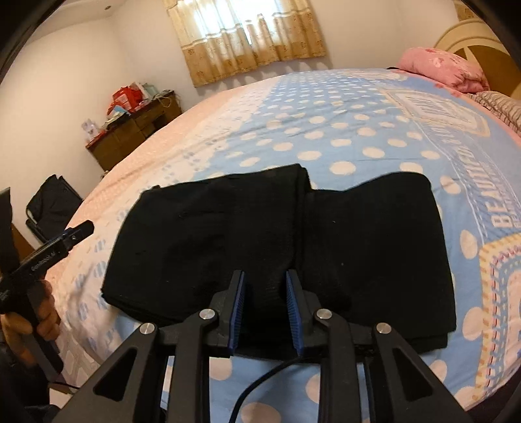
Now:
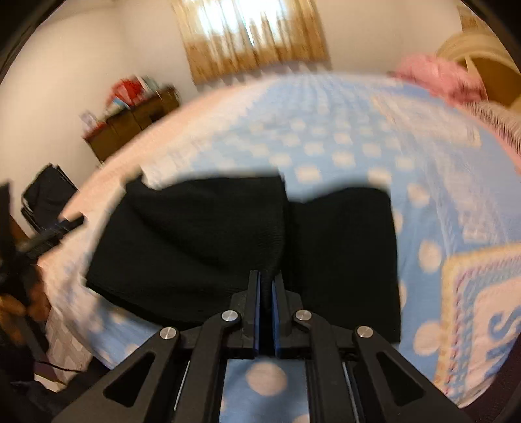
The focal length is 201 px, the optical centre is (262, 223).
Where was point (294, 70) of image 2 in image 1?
[294, 68]
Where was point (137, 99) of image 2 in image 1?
[137, 105]
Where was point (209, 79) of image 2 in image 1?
[210, 82]
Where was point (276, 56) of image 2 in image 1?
[276, 55]
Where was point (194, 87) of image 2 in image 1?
[194, 91]
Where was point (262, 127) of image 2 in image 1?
[279, 123]
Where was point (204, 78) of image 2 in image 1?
[204, 81]
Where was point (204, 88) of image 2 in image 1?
[205, 91]
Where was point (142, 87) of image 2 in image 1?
[142, 93]
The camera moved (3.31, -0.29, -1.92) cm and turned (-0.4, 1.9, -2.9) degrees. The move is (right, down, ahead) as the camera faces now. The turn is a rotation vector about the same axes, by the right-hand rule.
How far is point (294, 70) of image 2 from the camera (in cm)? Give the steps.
Match in image 1: (294, 68)
Lens distortion: too large to triangulate
Depth by eye ~ 167.3 cm
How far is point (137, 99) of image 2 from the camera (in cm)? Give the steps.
Match in image 1: (137, 105)
Lens distortion: too large to triangulate
Depth by eye ~ 170.8 cm
